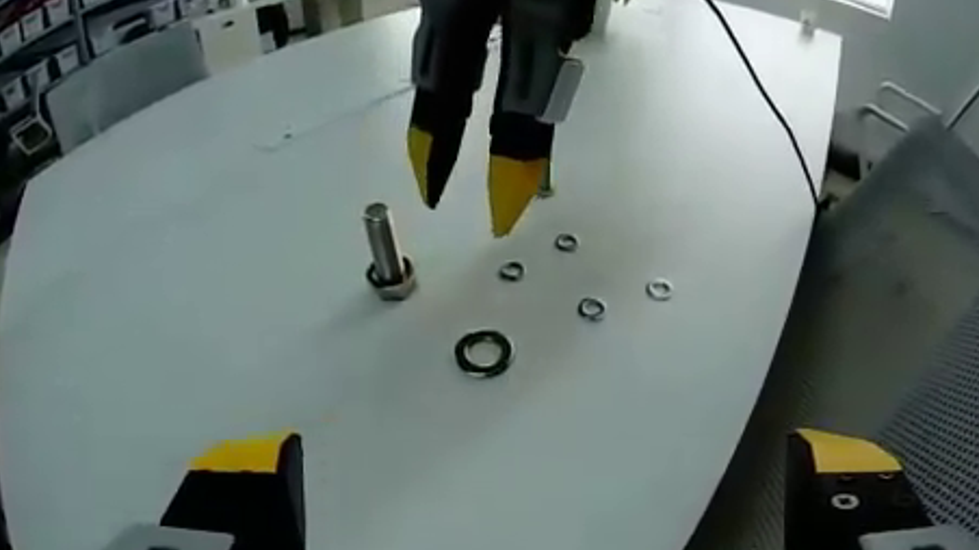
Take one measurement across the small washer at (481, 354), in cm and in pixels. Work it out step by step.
True size ~ 3.4 cm
Opposite edges: (455, 354), (512, 354)
Apparent size = 512 - 455 = 57 px
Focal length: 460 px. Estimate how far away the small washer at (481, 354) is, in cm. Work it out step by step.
Depth = focal length * true size / apparent size = 460 * 3.4 / 57 = 27.4 cm
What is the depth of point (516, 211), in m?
0.23
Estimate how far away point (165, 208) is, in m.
0.40
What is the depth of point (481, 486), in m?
0.20
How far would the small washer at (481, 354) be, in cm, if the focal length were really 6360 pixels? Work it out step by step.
Depth = focal length * true size / apparent size = 6360 * 3.4 / 57 = 379.4 cm
